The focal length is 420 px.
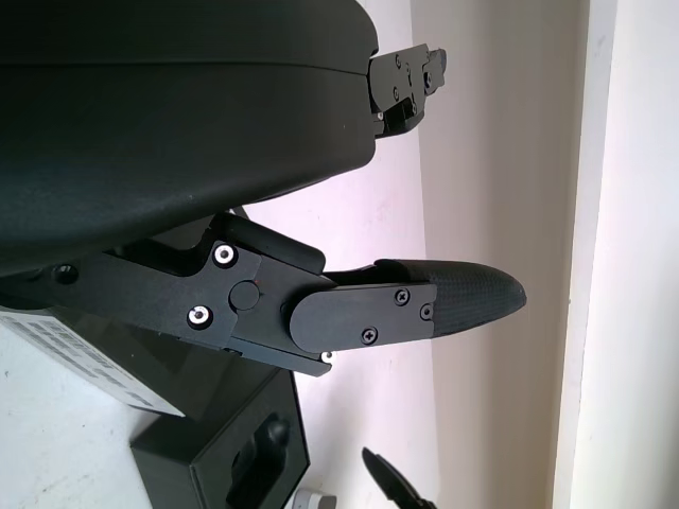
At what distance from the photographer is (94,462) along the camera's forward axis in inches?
5.77

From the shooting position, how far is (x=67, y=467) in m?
0.138

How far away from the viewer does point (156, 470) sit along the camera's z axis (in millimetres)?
153

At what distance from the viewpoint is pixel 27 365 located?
0.419ft

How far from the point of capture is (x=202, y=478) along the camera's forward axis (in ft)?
0.489

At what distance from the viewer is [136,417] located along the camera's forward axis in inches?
6.30

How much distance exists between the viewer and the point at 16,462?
0.126m

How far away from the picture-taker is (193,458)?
0.147 metres

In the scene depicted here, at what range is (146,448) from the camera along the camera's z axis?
0.503ft
